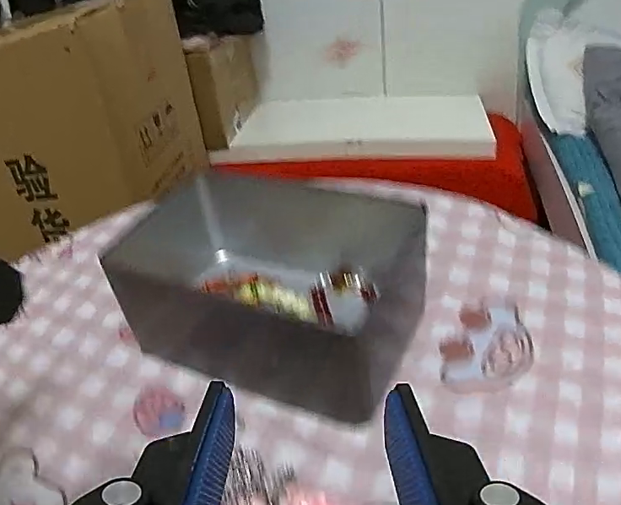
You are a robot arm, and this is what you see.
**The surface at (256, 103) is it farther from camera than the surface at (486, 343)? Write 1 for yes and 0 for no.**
1

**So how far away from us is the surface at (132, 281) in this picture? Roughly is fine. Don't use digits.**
twenty-four centimetres

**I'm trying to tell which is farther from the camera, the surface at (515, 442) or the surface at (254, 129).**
the surface at (254, 129)

